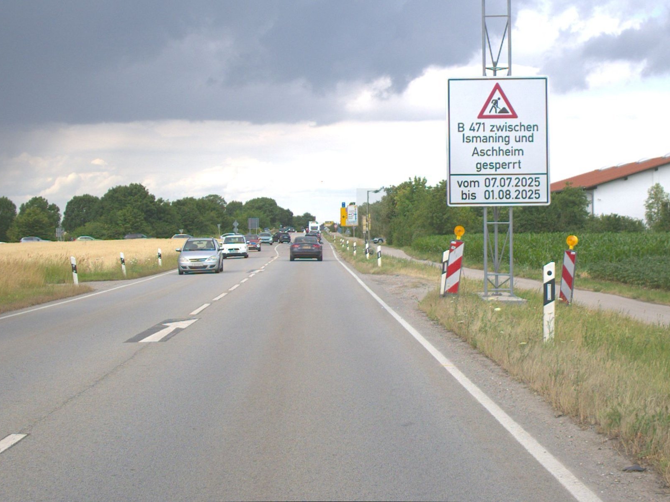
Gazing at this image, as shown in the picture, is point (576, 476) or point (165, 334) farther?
point (165, 334)

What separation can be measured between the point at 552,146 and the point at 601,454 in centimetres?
1859

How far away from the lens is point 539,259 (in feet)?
199

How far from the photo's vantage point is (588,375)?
12601mm

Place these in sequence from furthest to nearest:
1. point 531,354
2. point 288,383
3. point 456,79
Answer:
1. point 456,79
2. point 531,354
3. point 288,383

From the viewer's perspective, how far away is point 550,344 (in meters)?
15.8

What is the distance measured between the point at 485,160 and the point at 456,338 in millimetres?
8466

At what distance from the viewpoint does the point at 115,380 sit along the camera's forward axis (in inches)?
561

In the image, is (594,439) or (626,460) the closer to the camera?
(626,460)

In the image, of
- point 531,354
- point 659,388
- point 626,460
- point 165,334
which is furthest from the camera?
point 165,334

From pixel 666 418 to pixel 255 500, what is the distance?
3.20 m

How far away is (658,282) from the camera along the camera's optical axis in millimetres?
40464

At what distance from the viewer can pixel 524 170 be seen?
91.2 ft

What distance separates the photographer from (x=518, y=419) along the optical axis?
37.5ft

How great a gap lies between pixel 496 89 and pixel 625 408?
17.7 meters

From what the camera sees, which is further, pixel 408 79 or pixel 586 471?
pixel 408 79

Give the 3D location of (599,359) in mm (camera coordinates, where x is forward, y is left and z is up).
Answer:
(14139, -2602, -1062)

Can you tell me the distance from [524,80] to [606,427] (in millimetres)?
17800

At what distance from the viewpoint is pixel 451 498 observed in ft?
26.8

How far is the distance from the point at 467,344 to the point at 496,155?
9.45 m

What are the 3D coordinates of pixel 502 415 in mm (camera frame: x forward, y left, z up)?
(11696, -1367, -1330)

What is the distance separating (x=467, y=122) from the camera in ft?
91.3

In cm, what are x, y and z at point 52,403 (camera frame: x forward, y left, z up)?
(1250, 247, -132)
